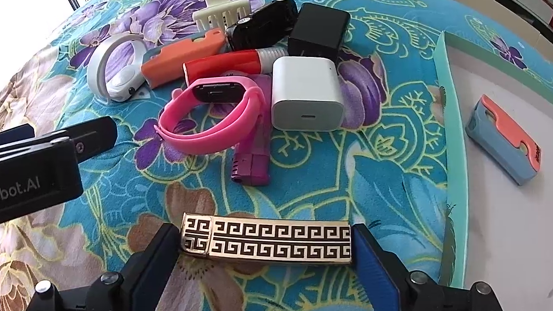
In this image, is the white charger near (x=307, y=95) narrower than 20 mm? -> No.
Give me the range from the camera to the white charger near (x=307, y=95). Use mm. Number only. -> 132
